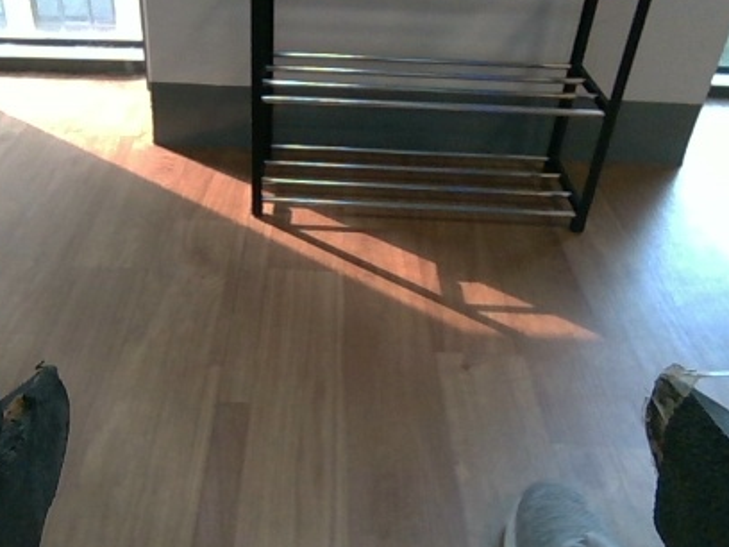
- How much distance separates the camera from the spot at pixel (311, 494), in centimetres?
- 68.1 cm
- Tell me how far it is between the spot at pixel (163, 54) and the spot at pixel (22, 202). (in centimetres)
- 34.2 cm
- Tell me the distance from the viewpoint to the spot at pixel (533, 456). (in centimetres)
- 73.8 cm
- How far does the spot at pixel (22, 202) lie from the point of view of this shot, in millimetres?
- 1047 mm
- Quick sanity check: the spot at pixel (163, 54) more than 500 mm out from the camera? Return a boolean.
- true
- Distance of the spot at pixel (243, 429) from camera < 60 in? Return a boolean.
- true
